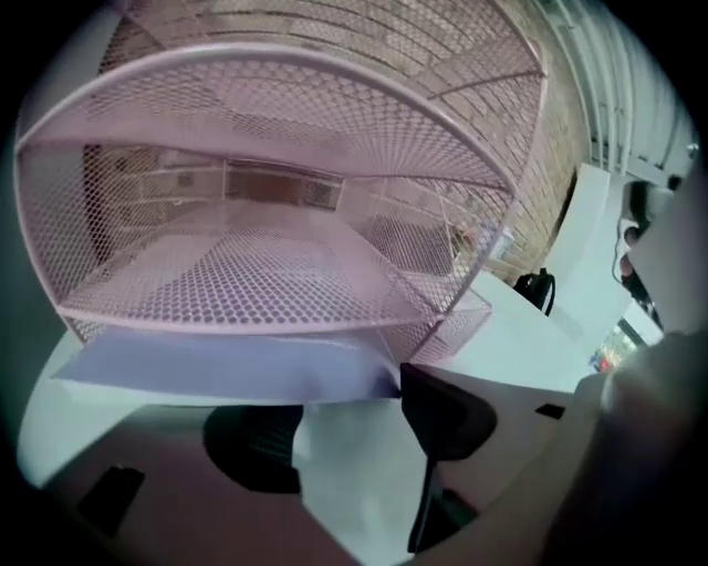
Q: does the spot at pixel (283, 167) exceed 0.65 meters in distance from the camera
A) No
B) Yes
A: A) No
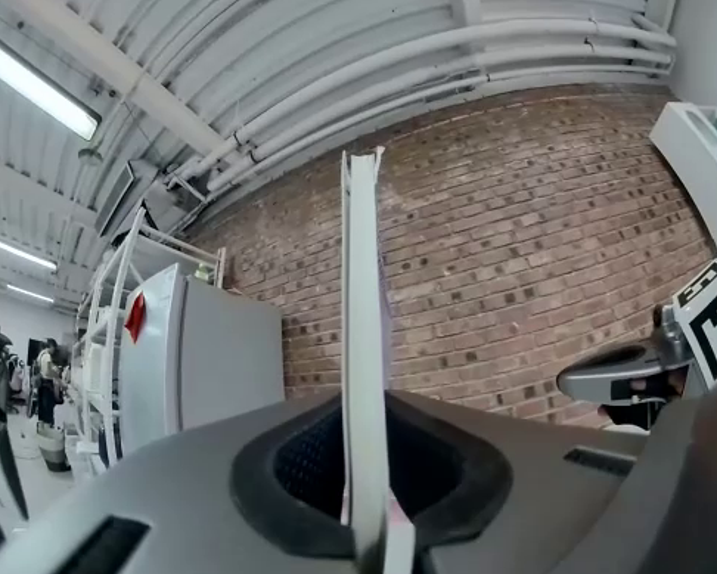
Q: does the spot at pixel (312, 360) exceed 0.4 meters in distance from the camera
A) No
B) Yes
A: B) Yes
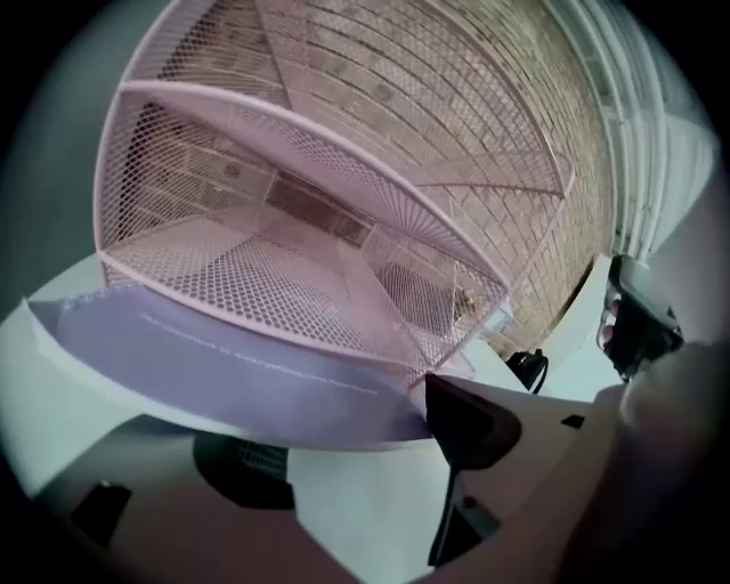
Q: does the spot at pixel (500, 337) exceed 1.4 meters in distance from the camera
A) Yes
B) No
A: B) No
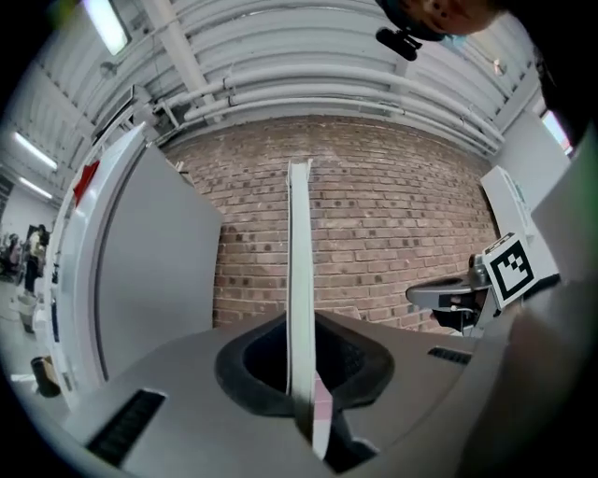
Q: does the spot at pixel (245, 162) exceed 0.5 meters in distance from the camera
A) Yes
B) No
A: A) Yes
